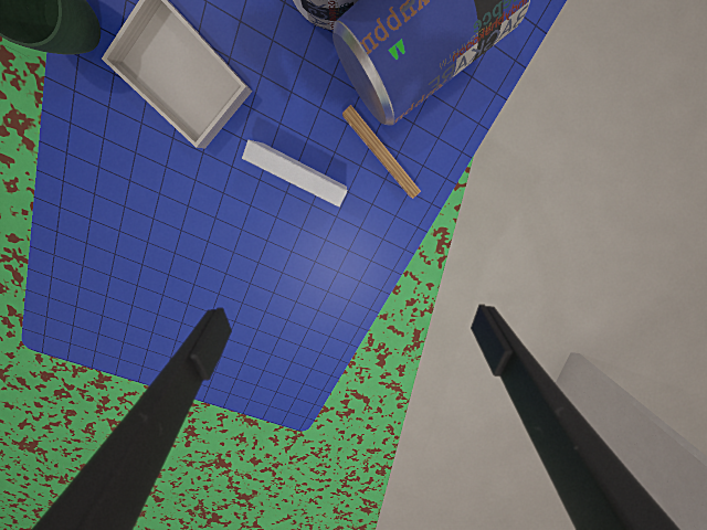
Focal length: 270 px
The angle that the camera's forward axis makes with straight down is 21°.
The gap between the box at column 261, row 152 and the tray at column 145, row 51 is 1.3 inches.
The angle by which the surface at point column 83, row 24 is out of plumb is 12°.
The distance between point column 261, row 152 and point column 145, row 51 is 5.0 inches.
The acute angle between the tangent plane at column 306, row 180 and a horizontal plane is 0°.
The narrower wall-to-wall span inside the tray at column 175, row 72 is 2.4 inches.
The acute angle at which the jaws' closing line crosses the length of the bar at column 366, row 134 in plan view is 47°.
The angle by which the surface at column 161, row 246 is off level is 0°.
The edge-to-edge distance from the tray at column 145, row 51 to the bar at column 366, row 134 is 3.1 inches.
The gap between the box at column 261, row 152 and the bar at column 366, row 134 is 1.5 inches.
